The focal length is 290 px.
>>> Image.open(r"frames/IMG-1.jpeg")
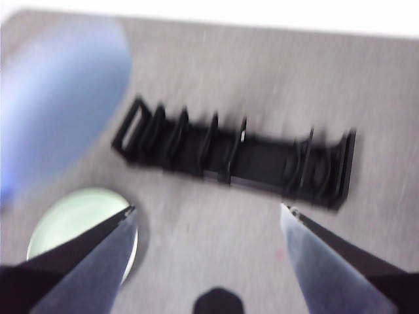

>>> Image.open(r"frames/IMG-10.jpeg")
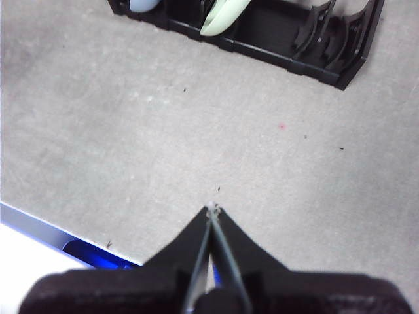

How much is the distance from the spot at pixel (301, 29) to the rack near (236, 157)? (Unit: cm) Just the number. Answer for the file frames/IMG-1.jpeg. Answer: 36
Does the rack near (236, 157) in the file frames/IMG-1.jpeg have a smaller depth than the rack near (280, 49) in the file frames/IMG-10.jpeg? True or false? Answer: false
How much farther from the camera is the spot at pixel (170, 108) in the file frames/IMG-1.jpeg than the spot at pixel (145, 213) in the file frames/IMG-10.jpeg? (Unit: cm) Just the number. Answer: 24
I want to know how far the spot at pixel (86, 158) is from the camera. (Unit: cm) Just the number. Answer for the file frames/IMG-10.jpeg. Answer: 43
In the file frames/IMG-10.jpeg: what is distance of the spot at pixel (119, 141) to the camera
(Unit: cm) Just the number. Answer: 44
